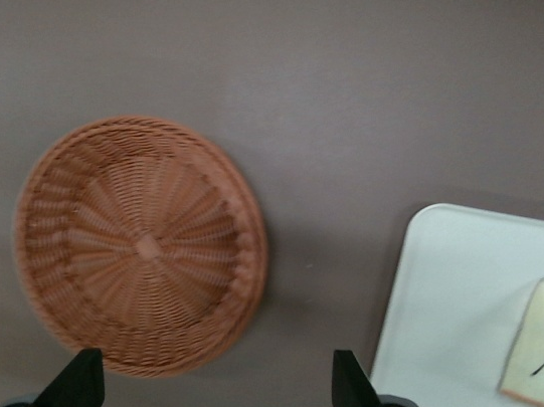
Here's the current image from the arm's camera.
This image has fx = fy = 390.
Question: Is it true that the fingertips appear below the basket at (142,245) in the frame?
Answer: Yes.

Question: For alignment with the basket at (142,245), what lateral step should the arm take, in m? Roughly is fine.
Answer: Probably 0.12 m left.

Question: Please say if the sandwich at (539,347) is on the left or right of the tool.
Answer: Should be right.

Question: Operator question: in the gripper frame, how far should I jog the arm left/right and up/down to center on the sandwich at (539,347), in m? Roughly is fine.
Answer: It's 0.34 m right and 0.12 m down in the gripper's frame.

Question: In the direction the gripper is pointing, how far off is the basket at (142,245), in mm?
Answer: That'd be 309 mm.

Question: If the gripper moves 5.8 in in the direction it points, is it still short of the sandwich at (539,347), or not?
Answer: Yes

